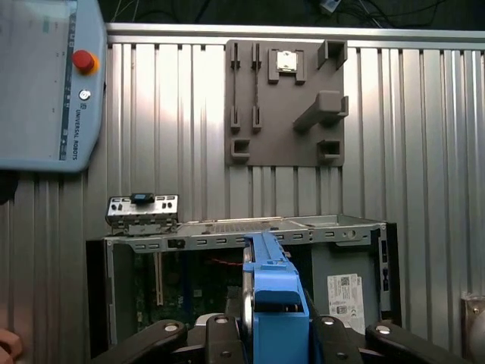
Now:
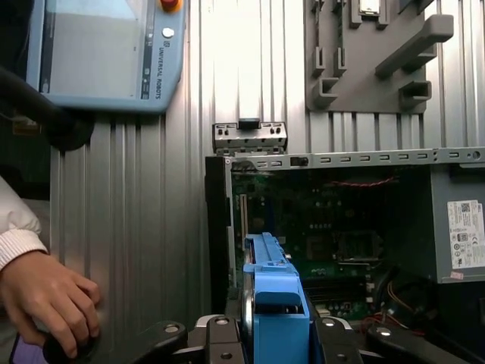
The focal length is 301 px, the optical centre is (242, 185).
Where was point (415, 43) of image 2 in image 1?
[313, 112]
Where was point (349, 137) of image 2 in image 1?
[268, 190]
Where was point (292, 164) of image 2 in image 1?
[169, 246]
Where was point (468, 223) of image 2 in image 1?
[347, 296]
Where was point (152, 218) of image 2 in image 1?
[75, 271]
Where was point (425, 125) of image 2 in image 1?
[344, 178]
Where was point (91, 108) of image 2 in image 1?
[10, 169]
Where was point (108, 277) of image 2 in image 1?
[32, 329]
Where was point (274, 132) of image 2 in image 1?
[166, 206]
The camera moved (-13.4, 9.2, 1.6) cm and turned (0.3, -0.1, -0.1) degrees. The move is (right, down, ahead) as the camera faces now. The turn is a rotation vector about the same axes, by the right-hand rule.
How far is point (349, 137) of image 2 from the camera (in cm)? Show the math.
Match in image 1: (268, 190)
Lens distortion: small
With the camera's turn undone = (268, 190) rotated by (-0.3, 0.1, 0.1) degrees = (269, 192)
Shift in x = 269 - 349 = -80 px
Pixels from centre = 269 - 242 = 27 px
Depth = (focal length · move right - pixels from centre · move ahead) / shift = (301 · (-13.4) - 27 · 1.6) / (-80) = (-4033.4 - 43.2) / (-80) = -4076.6 / (-80) = 51.0 cm
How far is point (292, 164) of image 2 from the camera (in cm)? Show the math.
Match in image 1: (169, 246)
Lens distortion: small
With the camera's turn undone = (169, 246) rotated by (-0.3, 0.1, 0.1) degrees = (169, 247)
Shift in x = 169 - 292 = -123 px
Pixels from centre = 169 - 242 = -73 px
Depth = (focal length · move right - pixels from centre · move ahead) / shift = (301 · (-13.4) - (-73) · 1.6) / (-123) = (-4033.4 - (-116.8)) / (-123) = -3916.6 / (-123) = 31.8 cm
